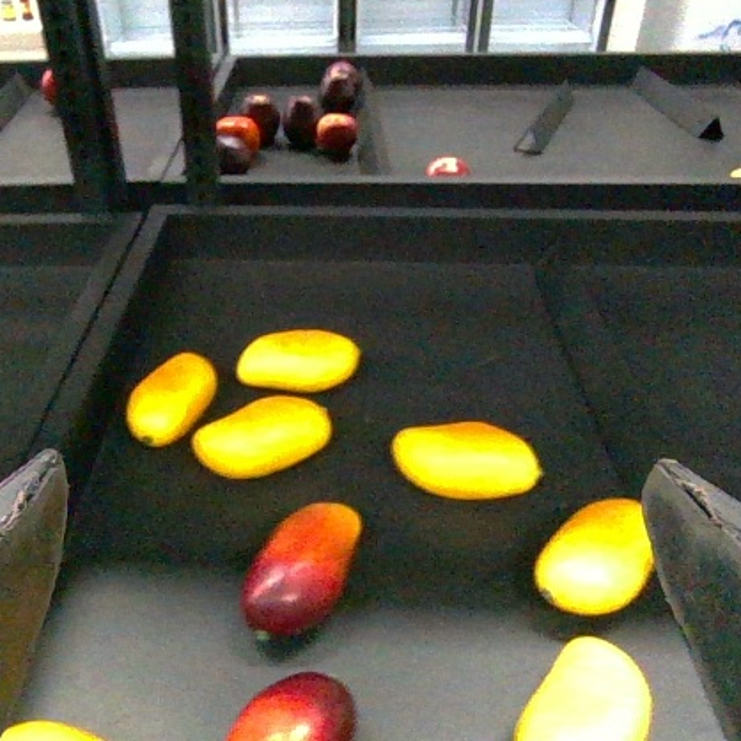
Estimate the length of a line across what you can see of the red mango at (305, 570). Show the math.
True span ~ 6.5 cm
Endpoints: (263, 549), (342, 589)
Span in pixels = sqrt((342 - 263)**2 + (589 - 549)**2) = 89 px
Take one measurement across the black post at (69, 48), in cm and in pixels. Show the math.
True span ~ 5.6 cm
Endpoints: (48, 53), (95, 44)
Span in pixels = sqrt((95 - 48)**2 + (53 - 44)**2) = 48 px
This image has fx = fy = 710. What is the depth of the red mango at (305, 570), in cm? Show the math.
Depth = focal length * true span / span in pixels = 710 * 6.5 / 89 = 51.9 cm
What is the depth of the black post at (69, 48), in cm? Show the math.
Depth = focal length * true span / span in pixels = 710 * 5.6 / 48 = 82.8 cm
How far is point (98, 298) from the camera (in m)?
0.78
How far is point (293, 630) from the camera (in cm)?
49.4
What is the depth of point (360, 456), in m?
0.66
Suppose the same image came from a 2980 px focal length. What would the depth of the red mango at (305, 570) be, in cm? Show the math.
Depth = focal length * true span / span in pixels = 2980 * 6.5 / 89 = 217.6 cm
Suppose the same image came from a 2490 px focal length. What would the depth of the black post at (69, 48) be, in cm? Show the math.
Depth = focal length * true span / span in pixels = 2490 * 5.6 / 48 = 290.5 cm
